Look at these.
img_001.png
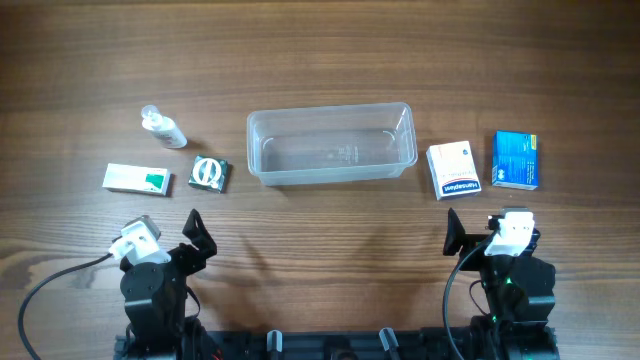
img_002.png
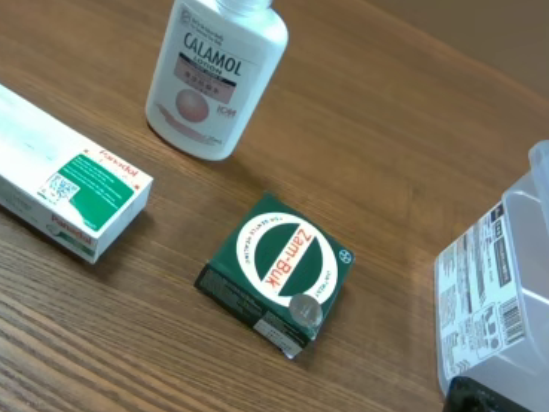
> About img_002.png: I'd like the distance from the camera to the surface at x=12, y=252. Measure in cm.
21.4 cm
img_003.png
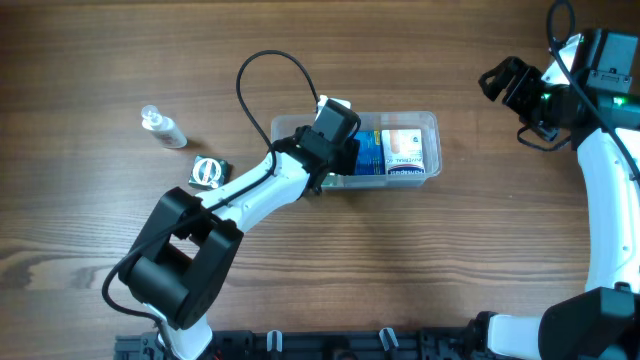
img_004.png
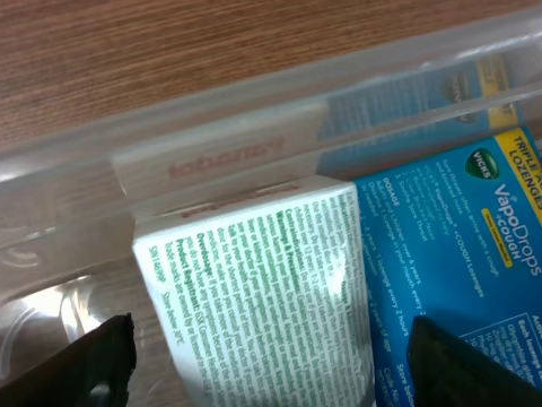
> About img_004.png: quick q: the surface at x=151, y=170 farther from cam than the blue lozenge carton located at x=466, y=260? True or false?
true
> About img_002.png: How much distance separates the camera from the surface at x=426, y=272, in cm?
32.6 cm
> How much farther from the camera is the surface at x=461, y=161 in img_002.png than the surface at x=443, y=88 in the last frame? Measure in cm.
27.7 cm
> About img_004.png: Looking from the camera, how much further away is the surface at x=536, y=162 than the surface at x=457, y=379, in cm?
4.6 cm
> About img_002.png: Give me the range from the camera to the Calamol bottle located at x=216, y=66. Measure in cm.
25.6 cm
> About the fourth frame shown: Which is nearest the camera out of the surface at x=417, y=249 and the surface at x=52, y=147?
the surface at x=417, y=249
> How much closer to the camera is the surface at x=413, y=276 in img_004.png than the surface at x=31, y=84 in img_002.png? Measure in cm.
17.8 cm
